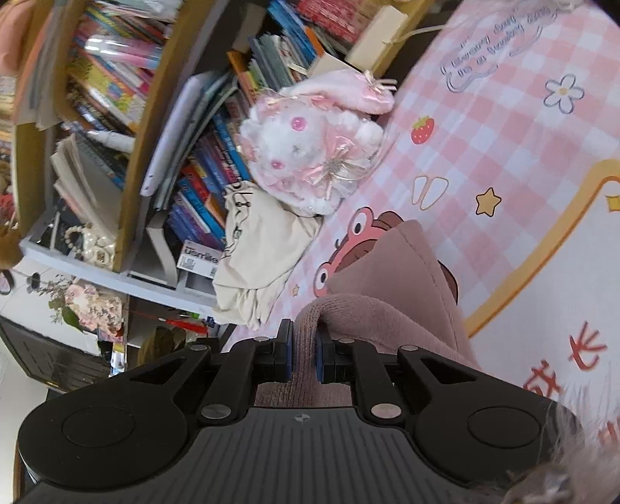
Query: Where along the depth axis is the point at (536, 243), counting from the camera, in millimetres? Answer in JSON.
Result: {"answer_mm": 146}
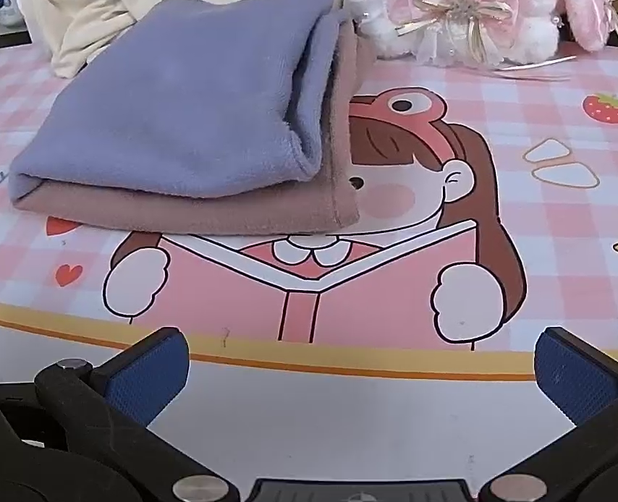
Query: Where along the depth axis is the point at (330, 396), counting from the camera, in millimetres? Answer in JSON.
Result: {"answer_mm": 203}
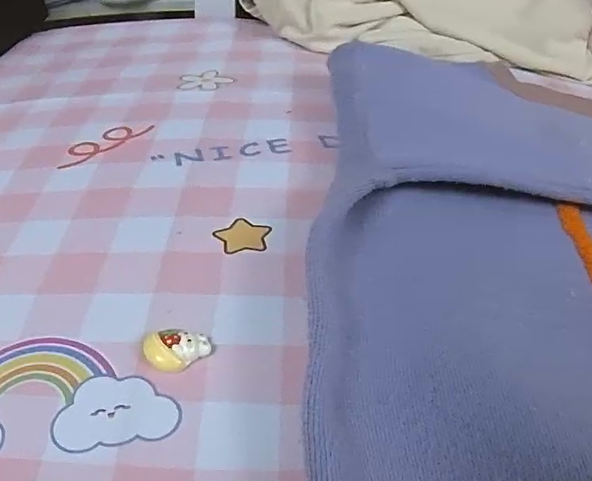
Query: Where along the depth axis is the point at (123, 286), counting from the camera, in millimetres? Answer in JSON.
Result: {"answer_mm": 228}
